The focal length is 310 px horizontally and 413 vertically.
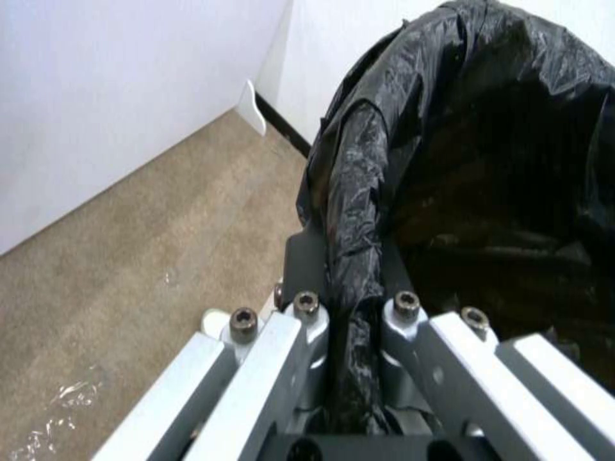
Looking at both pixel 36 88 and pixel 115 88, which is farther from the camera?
pixel 115 88

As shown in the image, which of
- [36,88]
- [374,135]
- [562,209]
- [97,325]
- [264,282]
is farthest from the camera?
[264,282]

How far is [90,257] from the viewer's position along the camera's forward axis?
610mm

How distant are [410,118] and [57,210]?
0.697 metres

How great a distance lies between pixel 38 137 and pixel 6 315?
0.734 ft

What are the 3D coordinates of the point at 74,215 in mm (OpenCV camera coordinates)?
(-478, -20, 634)

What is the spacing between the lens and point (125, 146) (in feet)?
2.206

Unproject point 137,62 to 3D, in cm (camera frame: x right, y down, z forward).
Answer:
(-31.1, -22.8, 56.6)

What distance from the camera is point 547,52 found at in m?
0.144

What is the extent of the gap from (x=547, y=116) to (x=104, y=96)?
0.622 metres

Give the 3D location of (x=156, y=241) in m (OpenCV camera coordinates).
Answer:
(-0.346, 0.023, 0.712)

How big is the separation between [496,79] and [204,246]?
73.0 cm

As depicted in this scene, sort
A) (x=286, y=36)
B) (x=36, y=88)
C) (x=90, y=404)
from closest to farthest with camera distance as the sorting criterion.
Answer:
(x=36, y=88) < (x=90, y=404) < (x=286, y=36)

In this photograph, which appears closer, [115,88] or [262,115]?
[115,88]

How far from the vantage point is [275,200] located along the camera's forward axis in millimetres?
1047

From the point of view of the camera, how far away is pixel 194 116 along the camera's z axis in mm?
913

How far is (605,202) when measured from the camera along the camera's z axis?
175 mm

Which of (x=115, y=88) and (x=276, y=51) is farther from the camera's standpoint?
(x=276, y=51)

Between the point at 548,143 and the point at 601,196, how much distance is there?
4.3 centimetres

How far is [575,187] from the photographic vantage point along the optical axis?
6.98 inches

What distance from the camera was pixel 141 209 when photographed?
734 millimetres

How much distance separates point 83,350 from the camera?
526mm

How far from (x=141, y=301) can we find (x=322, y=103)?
0.869 meters
